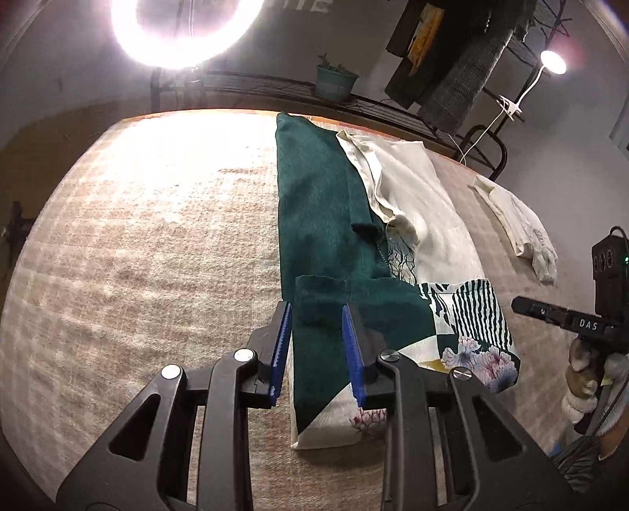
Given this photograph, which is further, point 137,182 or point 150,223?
point 137,182

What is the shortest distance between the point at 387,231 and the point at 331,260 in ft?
0.261

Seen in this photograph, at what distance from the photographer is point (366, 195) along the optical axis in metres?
0.267

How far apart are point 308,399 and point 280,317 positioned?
79 mm

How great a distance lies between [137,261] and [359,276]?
200 millimetres

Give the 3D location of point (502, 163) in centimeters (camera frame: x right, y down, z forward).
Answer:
(85.5, -39.5, 81.2)

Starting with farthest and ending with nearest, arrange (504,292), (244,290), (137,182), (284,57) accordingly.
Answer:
1. (284,57)
2. (504,292)
3. (137,182)
4. (244,290)

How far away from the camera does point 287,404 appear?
141mm

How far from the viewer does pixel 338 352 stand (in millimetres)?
165

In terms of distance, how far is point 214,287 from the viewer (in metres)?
0.180

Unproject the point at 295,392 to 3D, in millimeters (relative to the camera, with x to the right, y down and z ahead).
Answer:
(-14, 96, 143)

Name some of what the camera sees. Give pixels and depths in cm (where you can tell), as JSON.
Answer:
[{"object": "potted plant", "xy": [336, 80], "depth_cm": 64.2}, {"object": "small garment", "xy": [354, 244], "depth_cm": 22.8}, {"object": "bright ring light", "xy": [184, 28]}]

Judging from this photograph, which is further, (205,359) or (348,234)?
(348,234)

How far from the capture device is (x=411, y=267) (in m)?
0.235

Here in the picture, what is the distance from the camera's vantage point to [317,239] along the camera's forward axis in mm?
222

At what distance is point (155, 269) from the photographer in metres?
0.174

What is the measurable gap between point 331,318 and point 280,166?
0.188 m

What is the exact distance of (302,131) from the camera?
0.327 m
